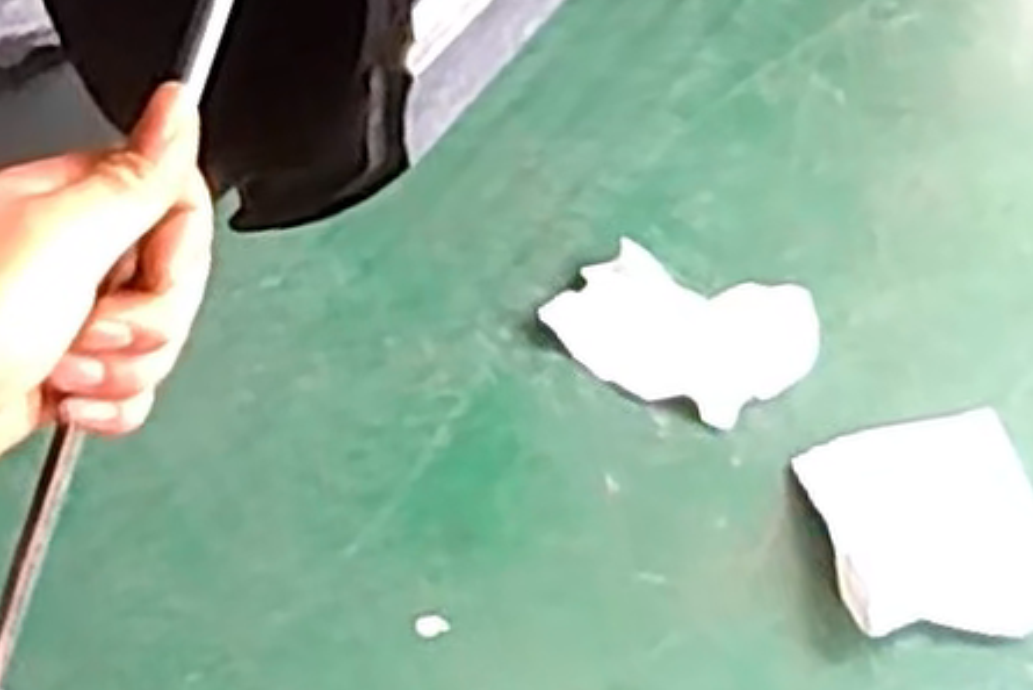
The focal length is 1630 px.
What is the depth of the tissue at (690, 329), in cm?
107.2
